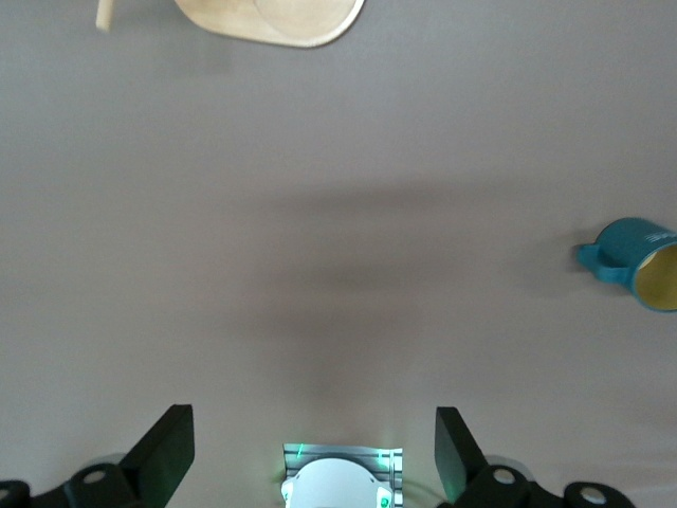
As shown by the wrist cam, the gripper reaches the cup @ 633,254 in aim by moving up.
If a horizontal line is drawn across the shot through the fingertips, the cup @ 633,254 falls above it.
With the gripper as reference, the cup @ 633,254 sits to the right.
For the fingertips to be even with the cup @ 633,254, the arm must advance 263 mm.
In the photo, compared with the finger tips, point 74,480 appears lower.
